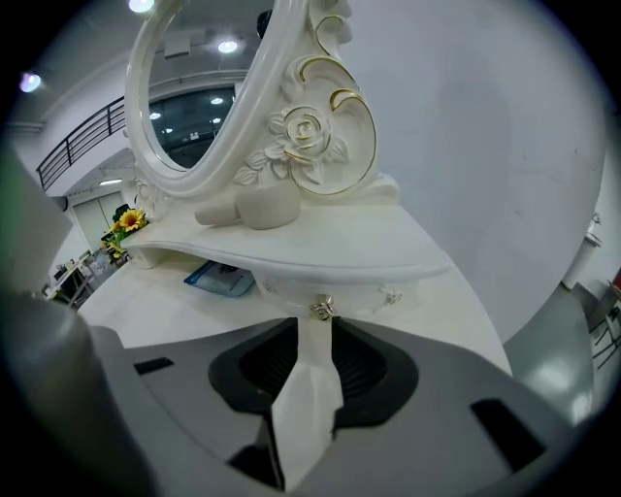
Q1. Say the depth of the point at (315, 375). Answer in centimeters. A rough figure will do. Answer in a sentence.
A1. It's roughly 11 centimetres from the lens.

Q2. Measure the straight-line distance from the point at (305, 277) to the point at (296, 163). Answer in centimeters. A rough figure will do. Tell me briefly.
A2. Just about 15 centimetres.

Q3. Which is closest to the camera between the point at (297, 219) and the point at (328, 253)? Answer in a sentence.
A3. Pretty sure it's the point at (328, 253).

Q4. How far is the point at (257, 202) from me, looking through this camera in centimeters? A rough figure will do. Answer in a sentence.
A4. It's roughly 14 centimetres from the lens.

